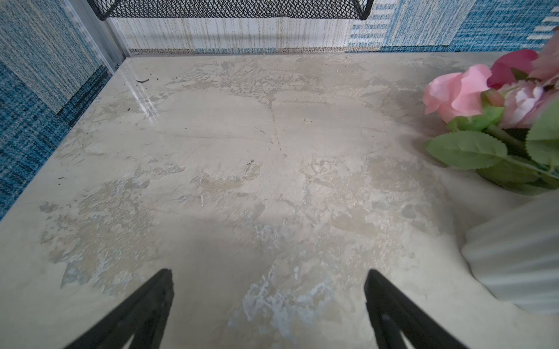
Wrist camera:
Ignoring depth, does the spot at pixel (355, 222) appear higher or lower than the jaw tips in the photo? Higher
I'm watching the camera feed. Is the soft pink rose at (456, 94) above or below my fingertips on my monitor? Above
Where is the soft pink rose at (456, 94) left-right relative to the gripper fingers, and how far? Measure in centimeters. 17.1 cm to the right
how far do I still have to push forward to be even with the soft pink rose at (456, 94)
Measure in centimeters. Roughly 12.7 cm
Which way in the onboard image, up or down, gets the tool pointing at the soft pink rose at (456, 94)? Up
